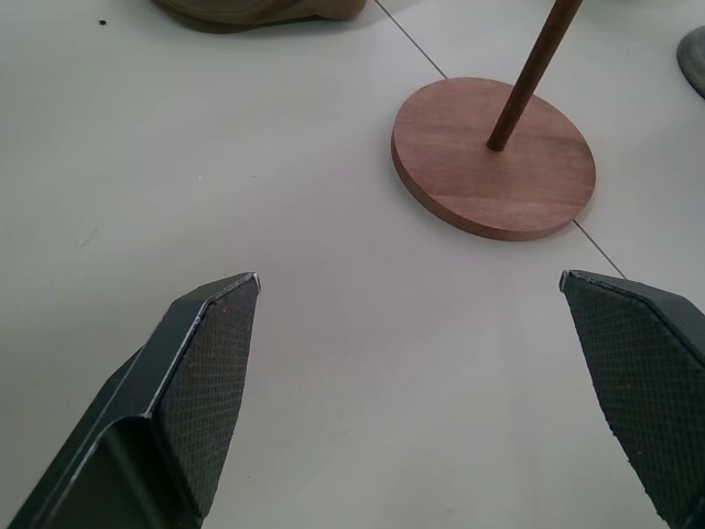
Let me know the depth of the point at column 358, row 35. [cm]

37.3 centimetres, roughly.

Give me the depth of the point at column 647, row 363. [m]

Looks like 0.073 metres.

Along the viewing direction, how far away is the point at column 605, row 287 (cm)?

Approximately 8.6 centimetres.

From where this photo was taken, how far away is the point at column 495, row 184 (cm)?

Close to 28.5 centimetres.

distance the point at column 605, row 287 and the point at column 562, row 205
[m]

Around 0.221 metres, point to point.

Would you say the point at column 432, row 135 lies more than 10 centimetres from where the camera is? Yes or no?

yes

